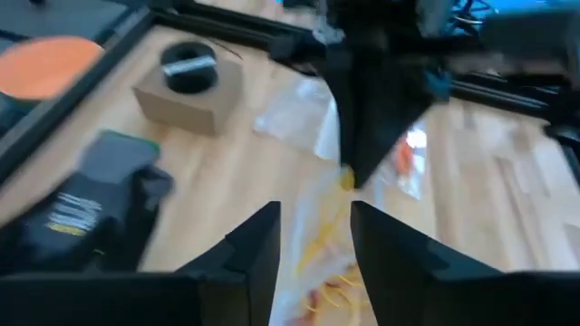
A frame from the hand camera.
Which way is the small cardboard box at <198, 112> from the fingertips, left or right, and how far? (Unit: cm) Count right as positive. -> -12.9
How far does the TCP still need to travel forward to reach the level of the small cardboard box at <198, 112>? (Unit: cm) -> 27.0
